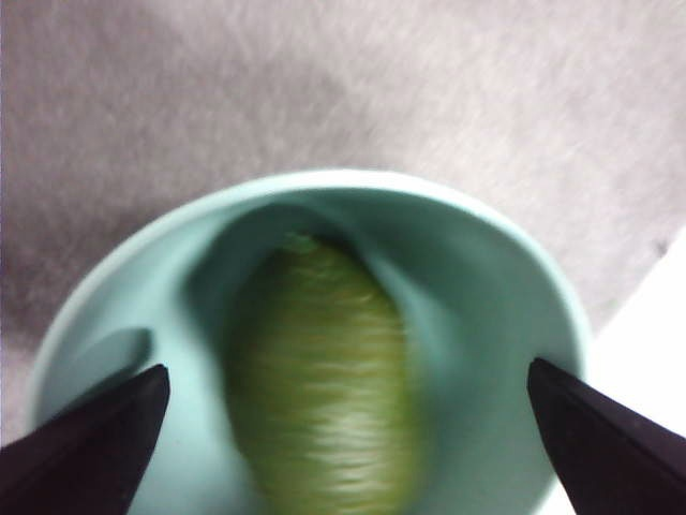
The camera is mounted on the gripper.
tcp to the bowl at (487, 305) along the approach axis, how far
28 mm.

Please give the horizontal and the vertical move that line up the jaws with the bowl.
40 mm to the right, 6 mm up.

